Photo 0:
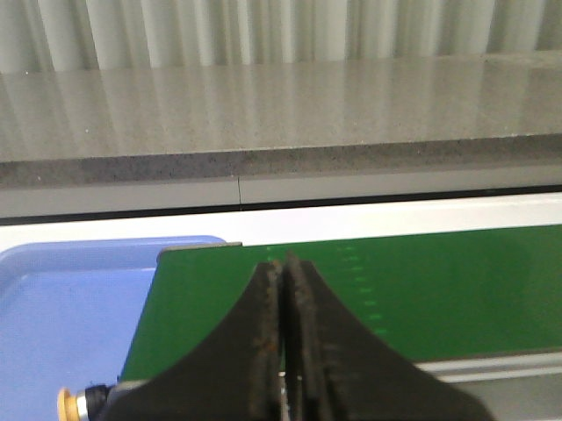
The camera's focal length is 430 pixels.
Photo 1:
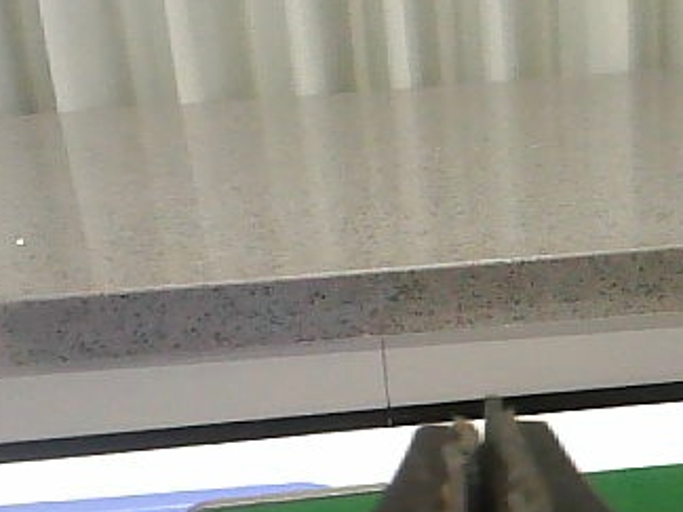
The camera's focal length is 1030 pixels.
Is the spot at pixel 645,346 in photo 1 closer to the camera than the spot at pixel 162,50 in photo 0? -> Yes.
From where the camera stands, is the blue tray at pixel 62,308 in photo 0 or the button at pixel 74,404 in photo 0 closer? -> The button.
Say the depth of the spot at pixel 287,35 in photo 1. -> 108.4 centimeters.
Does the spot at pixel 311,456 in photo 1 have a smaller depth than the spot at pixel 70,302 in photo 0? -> No.
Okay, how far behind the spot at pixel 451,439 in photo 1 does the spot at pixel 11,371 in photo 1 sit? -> 48.4 centimeters.
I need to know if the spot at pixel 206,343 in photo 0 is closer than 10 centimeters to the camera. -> Yes.
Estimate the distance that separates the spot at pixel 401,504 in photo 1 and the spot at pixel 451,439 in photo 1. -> 1.5 centimeters.
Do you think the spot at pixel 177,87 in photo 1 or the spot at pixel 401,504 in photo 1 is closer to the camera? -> The spot at pixel 401,504 in photo 1.
